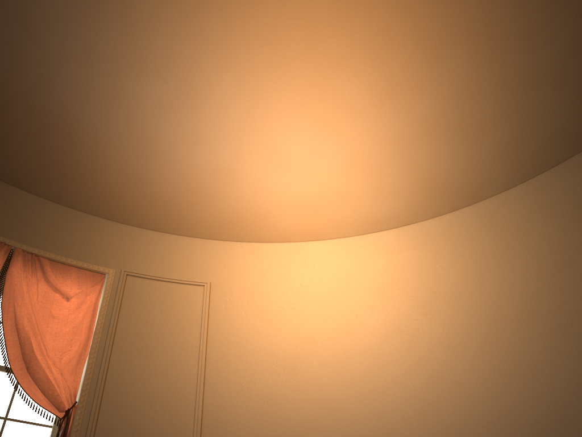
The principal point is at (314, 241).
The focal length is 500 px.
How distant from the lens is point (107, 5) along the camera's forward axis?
2946 mm

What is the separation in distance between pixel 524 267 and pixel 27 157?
12.5 ft

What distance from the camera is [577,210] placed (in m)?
3.88

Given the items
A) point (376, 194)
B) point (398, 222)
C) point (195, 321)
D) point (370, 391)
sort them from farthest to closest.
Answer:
point (398, 222), point (376, 194), point (195, 321), point (370, 391)

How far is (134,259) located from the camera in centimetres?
410

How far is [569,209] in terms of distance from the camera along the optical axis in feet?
12.9

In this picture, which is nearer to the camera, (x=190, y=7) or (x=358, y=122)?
(x=190, y=7)

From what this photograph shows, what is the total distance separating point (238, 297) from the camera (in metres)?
4.16

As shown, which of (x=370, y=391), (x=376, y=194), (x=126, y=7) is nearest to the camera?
(x=126, y=7)

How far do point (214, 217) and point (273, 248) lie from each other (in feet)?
2.00

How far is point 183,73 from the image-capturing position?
3.30 metres

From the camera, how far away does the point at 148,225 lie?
4.31 meters

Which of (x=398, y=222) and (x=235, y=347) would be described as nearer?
(x=235, y=347)

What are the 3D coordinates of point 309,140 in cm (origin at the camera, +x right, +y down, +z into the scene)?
(-4, -76, 379)

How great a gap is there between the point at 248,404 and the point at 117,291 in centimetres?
130

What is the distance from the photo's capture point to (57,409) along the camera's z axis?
10.2 feet

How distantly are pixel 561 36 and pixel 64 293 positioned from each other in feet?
12.6

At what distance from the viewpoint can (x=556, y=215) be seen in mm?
3975

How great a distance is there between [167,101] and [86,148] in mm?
756

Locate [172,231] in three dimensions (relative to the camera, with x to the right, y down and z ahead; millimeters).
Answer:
(-1236, -87, 4395)

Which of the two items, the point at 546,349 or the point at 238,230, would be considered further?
the point at 238,230

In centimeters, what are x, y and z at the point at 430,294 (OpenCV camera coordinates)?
(94, 43, 407)

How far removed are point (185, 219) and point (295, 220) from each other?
94 centimetres
